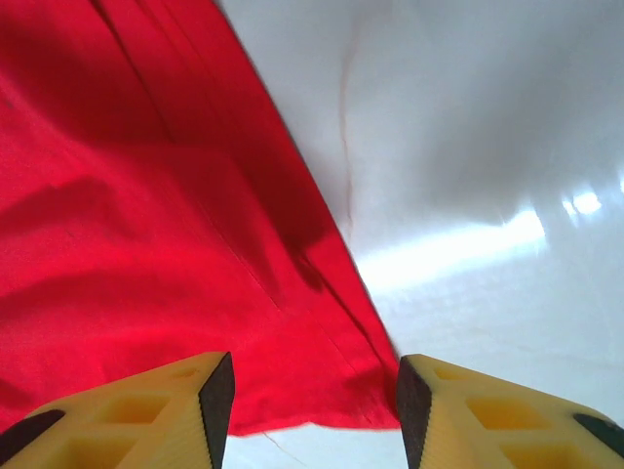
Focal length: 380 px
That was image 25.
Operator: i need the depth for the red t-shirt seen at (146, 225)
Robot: Roughly 15.0 cm.
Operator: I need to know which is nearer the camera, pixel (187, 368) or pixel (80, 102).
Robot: Pixel (187, 368).
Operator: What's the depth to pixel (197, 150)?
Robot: Roughly 12.9 cm.
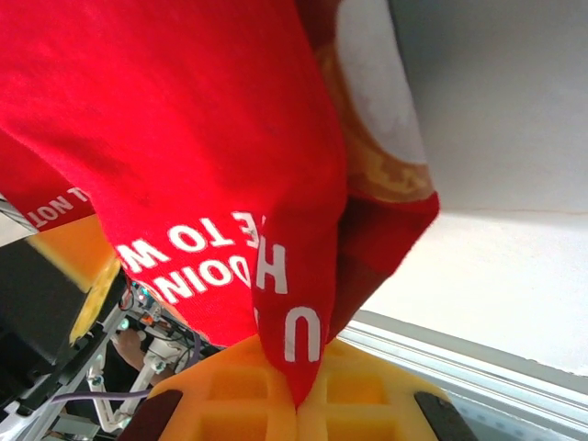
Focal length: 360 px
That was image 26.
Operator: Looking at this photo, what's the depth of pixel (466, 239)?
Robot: Roughly 9.1 cm.
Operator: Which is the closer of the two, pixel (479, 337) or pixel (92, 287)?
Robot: Pixel (479, 337).
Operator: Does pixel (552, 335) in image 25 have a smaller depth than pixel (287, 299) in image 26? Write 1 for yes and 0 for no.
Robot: 0
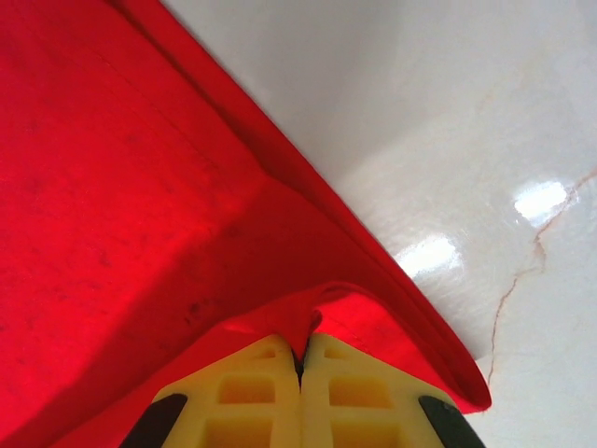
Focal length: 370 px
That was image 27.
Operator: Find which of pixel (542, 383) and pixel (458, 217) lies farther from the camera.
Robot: Pixel (542, 383).
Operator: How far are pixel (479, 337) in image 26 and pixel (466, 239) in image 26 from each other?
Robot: Roughly 7.0 cm.
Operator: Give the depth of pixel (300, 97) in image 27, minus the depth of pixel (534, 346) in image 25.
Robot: -2.4 cm.
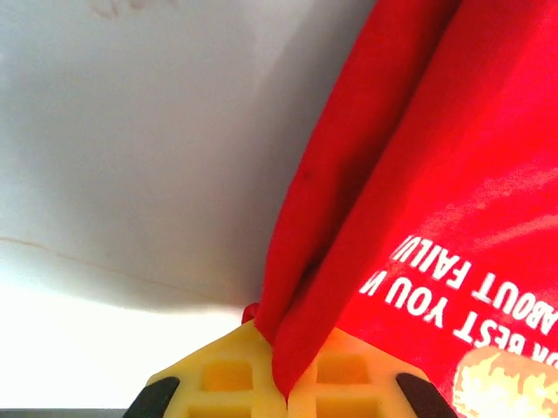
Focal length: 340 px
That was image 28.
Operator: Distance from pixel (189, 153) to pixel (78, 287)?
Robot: Roughly 4.2 cm.
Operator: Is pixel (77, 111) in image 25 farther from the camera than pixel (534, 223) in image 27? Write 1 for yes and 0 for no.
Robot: 1
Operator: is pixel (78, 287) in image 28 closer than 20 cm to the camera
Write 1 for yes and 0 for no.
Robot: 1
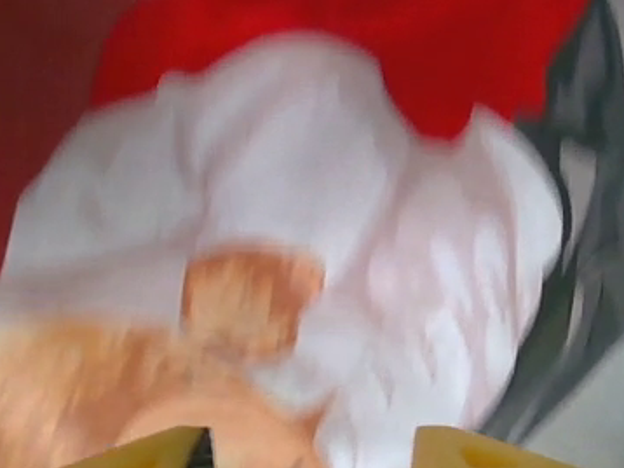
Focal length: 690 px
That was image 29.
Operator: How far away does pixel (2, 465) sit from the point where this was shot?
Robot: Roughly 11.8 cm.
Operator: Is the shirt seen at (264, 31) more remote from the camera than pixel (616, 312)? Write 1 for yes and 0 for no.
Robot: 0
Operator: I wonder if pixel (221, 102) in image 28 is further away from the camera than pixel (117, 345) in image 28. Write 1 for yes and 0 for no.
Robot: 0
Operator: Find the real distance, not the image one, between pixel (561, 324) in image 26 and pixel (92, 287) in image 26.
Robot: Roughly 18.1 cm.
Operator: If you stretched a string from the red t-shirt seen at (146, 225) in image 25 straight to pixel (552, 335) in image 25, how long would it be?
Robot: Roughly 15.0 cm.
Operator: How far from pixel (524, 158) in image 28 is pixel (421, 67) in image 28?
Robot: Roughly 4.3 cm.
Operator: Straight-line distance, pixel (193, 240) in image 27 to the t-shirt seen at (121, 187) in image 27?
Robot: Roughly 2.9 cm.
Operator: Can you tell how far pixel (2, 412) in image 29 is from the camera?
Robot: Roughly 11.6 cm.
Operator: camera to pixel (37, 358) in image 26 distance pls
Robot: Roughly 16.1 cm.
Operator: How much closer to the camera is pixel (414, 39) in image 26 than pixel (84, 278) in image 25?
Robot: 12.8 cm.
